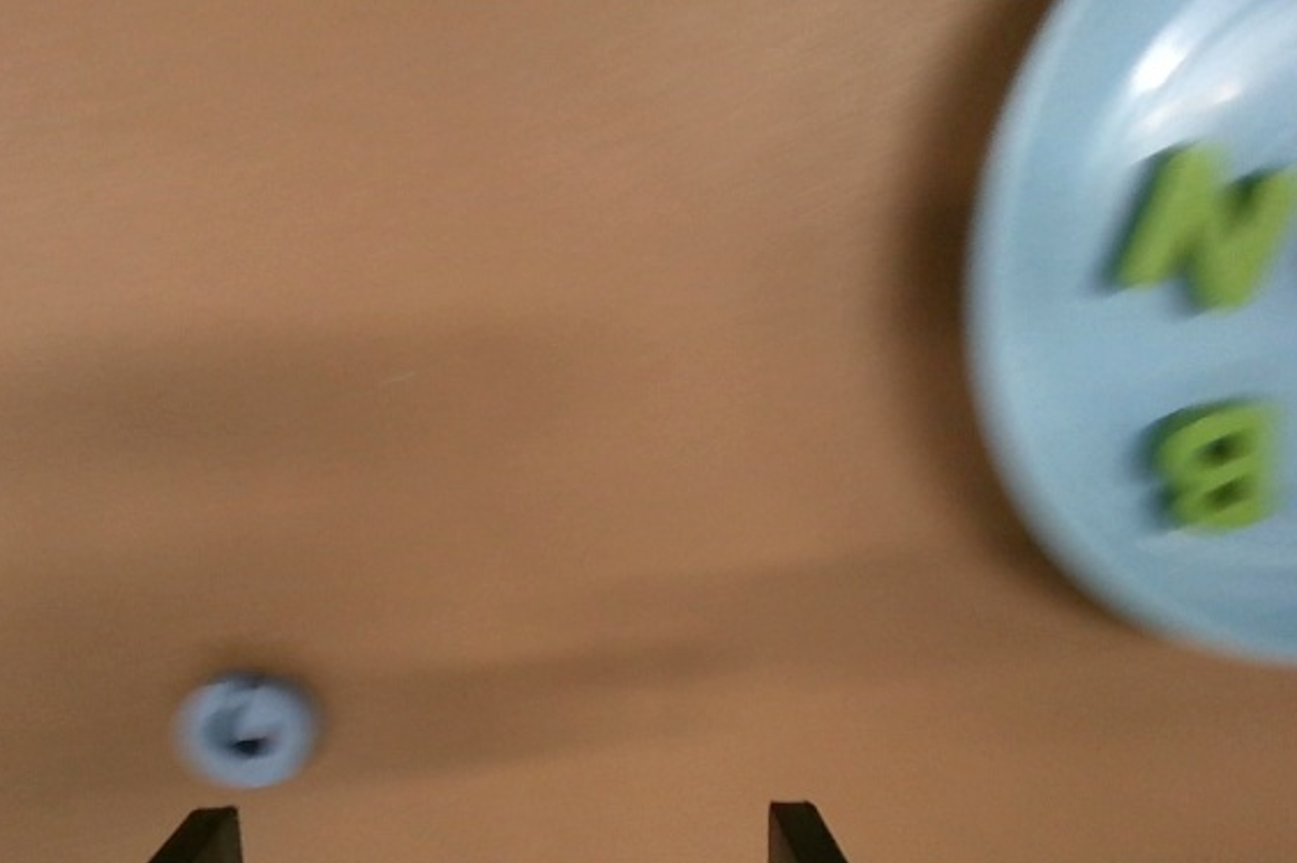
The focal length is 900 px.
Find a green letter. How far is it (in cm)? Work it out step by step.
Location: (1217, 451)
Endpoints: (1215, 407), (1215, 529)
Size in the image = 529 - 407 = 122 px
Real size ~ 3.0 cm
Distance = focal length * real size / size in the image = 900 * 3.0 / 122 = 22.1 cm
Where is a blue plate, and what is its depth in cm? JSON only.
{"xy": [1166, 47], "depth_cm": 19.1}
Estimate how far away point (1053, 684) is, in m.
0.24
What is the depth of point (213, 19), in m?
0.19
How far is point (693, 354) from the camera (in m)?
0.21
